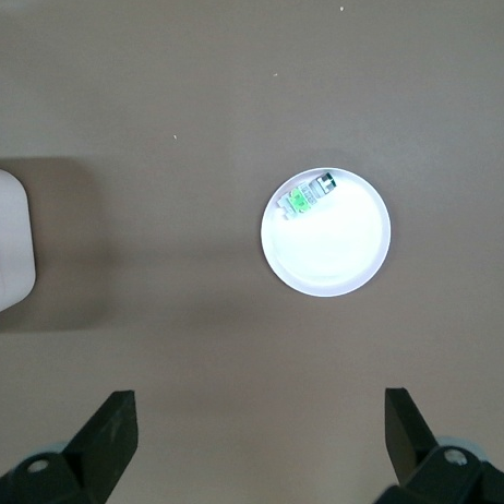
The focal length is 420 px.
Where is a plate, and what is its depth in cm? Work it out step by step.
Position in the image: (330, 264)
Opposite edges: (261, 232), (391, 232)
Span in pixels = 391 - 261 = 130 px
Actual span ~ 18.6 cm
Depth = focal length * actual span / span in pixels = 420 * 18.6 / 130 = 60.1 cm
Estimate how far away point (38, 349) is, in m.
0.640
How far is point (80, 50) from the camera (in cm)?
58.8
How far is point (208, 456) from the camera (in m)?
0.659
